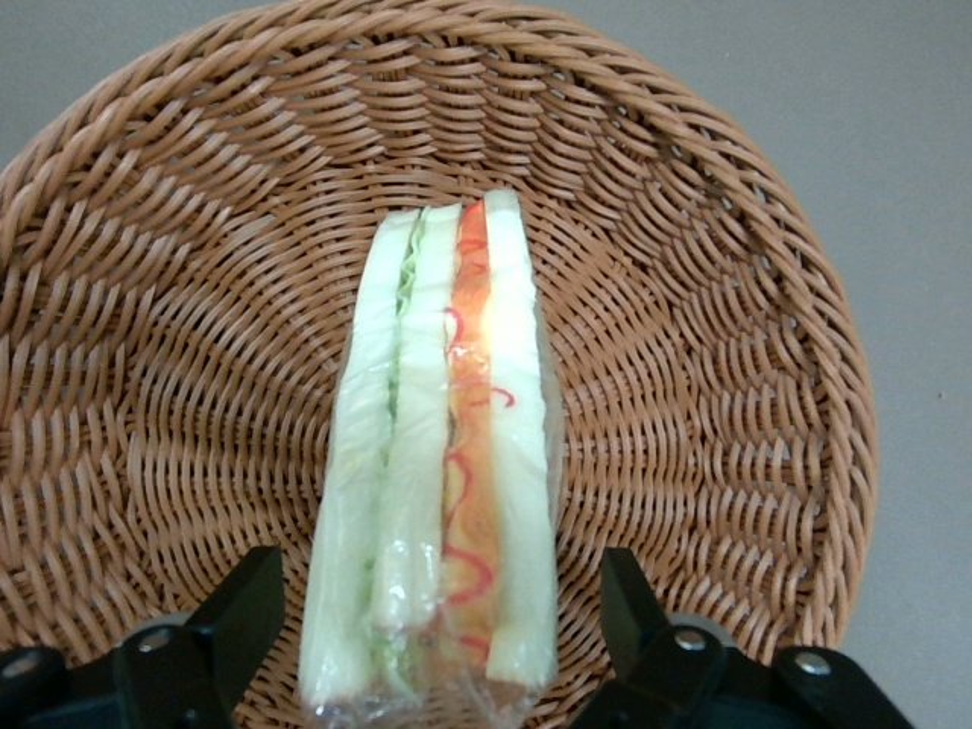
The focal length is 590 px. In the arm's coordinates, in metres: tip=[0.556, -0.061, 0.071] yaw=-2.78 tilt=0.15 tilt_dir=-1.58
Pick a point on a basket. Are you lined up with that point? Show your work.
Basket: at (190, 219)
Where the gripper would land: (446, 560)
Gap right in the picture ≈ -0.089 m
Gap up in the picture ≈ 0.105 m
Picture right, in the arm's axes = (cos(yaw), sin(yaw)) = (cos(-2.78), sin(-2.78)) = (-0.935, -0.354)
Picture up, in the arm's axes = (-sin(yaw), cos(yaw)) = (0.354, -0.935)
Move = gap right × picture right + gap up × picture up = -0.089 × (-0.935, -0.354) + 0.105 × (0.354, -0.935) = (0.120, -0.067) m
Target = tip + move = (0.556, -0.061) + (0.120, -0.067) = (0.676, -0.128) m
Length of the move = √(0.120² + (-0.067)²) = 0.137 m
Lined up (within 0.02 m)? 0.137 ≥ 0.02, so no
